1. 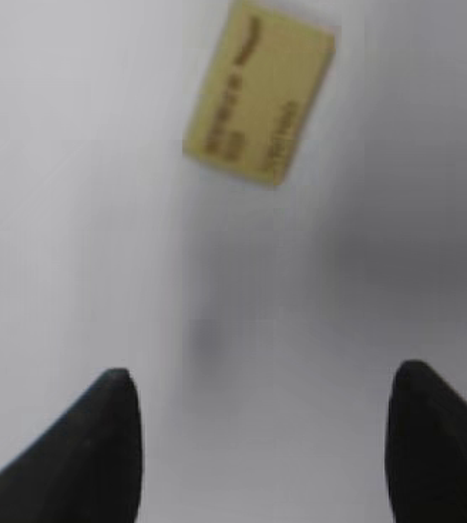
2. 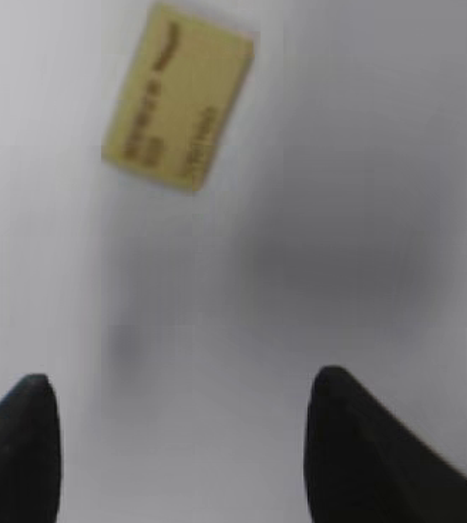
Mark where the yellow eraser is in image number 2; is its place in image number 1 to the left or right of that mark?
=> right
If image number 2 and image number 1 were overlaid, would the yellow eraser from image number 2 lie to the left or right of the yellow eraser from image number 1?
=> left
